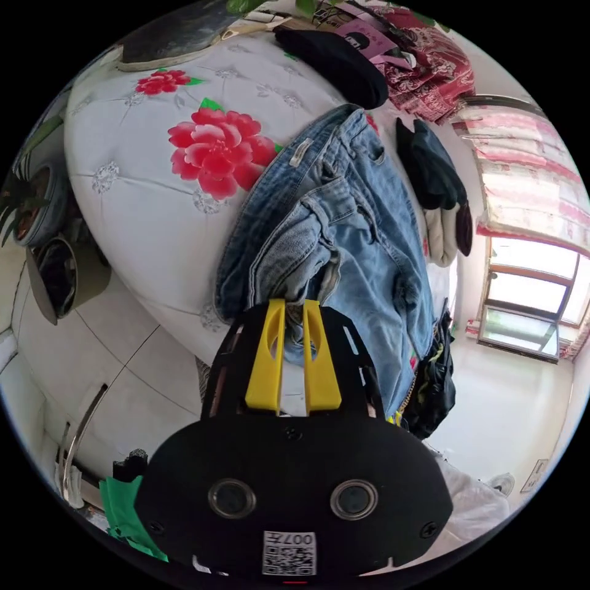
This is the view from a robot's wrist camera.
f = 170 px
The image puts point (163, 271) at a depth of 11.7 cm.
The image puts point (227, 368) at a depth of 7.2 cm.
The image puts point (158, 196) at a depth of 10.0 cm.
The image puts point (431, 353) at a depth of 68.5 cm.
